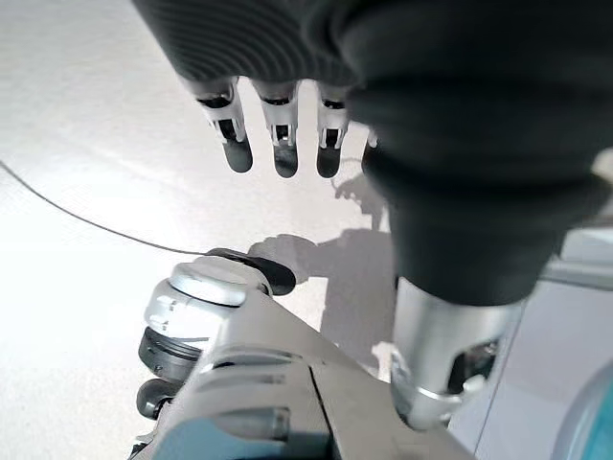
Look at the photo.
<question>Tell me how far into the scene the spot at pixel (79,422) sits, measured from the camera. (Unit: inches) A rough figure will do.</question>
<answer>About 21 inches.</answer>
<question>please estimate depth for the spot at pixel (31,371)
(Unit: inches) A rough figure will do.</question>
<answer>About 20 inches.</answer>
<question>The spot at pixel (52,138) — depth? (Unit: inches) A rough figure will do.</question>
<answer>About 21 inches.</answer>
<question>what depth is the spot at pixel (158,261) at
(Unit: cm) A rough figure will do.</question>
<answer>About 57 centimeters.</answer>
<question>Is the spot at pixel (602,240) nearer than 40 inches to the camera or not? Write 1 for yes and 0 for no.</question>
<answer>1</answer>
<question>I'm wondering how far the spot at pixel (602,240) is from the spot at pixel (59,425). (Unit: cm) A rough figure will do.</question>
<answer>About 104 centimeters.</answer>
